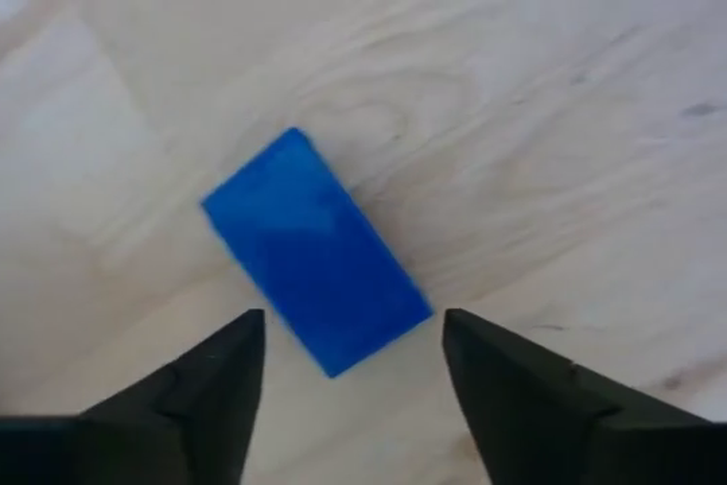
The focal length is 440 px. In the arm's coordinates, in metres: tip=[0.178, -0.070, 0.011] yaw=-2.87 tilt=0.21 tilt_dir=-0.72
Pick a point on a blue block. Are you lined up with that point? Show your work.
Blue block: pixel (315, 271)
Where the gripper would land: (352, 318)
Offset right in the picture ≈ -0.010 m
Offset up in the picture ≈ 0.012 m
Picture right, in the arm's axes = (cos(yaw), sin(yaw)) = (cos(-2.87), sin(-2.87)) = (-0.963, -0.268)
Picture up, in the arm's axes = (-sin(yaw), cos(yaw)) = (0.268, -0.963)
Move = offset right · picture right + offset up · picture up = -0.010 · (-0.963, -0.268) + 0.012 · (0.268, -0.963) = (0.013, -0.009) m
New position = tip + move = (0.178, -0.070) + (0.013, -0.009) = (0.191, -0.079) m
Distance to move = √(0.013² + (-0.009)²) = 0.016 m
Lined up (within 0.02 m)? 0.016 < 0.02, so yes
